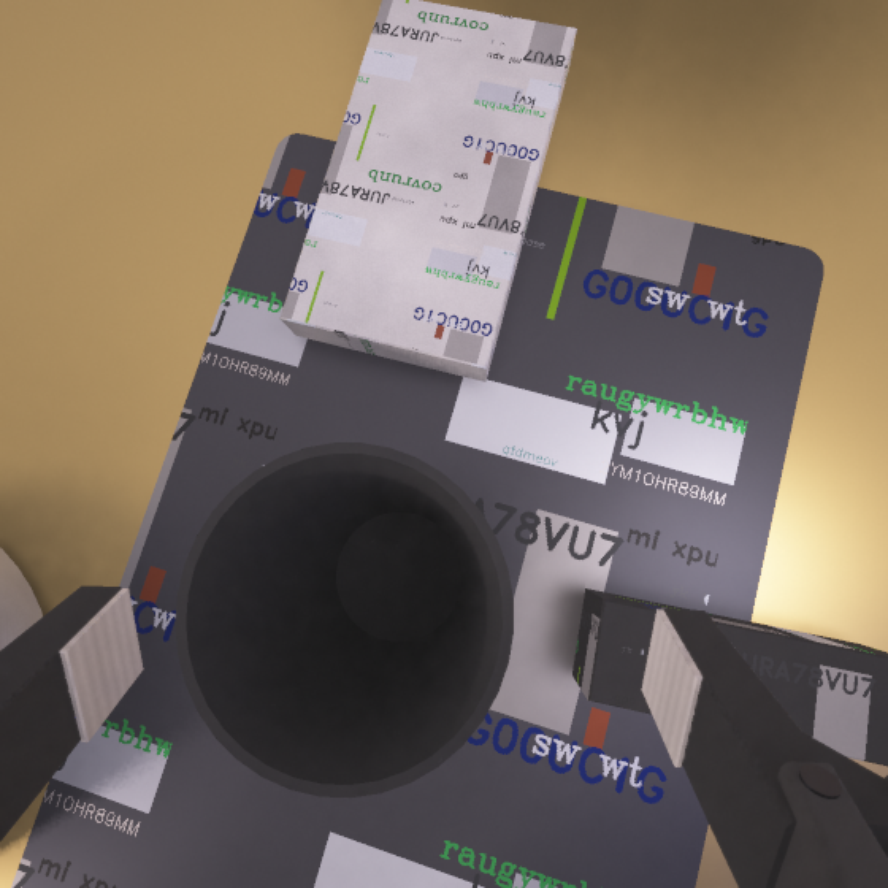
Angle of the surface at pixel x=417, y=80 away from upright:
90°
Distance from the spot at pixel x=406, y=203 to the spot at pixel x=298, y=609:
184 millimeters
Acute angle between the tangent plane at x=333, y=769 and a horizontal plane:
82°
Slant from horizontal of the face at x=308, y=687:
83°
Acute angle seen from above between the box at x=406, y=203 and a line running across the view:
75°
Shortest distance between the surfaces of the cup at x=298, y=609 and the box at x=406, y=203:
63 millimeters
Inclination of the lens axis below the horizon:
81°
